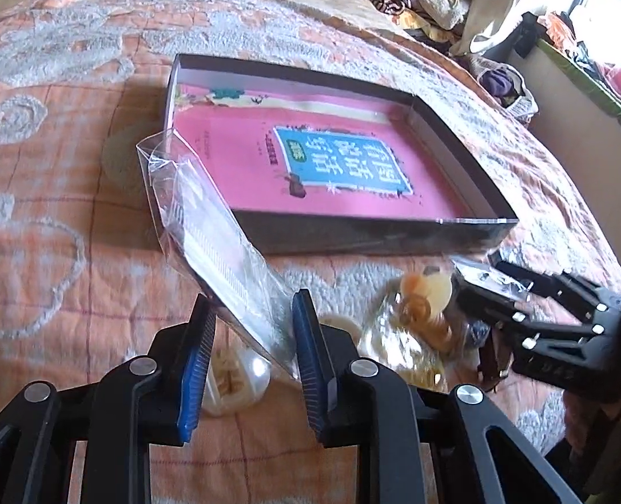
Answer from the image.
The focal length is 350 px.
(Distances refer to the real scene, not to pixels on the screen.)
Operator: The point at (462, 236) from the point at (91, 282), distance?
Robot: 272 mm.
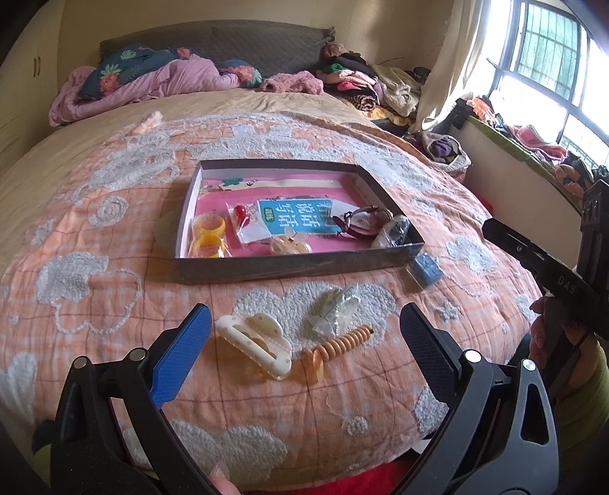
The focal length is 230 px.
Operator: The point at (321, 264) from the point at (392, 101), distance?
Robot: 1746 mm.
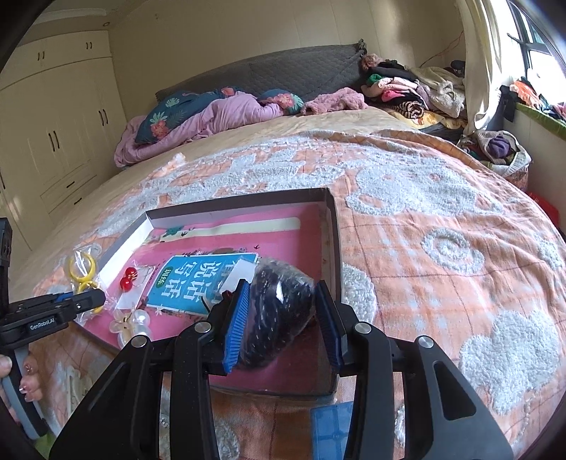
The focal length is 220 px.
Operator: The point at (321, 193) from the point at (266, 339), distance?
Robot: 192 mm.
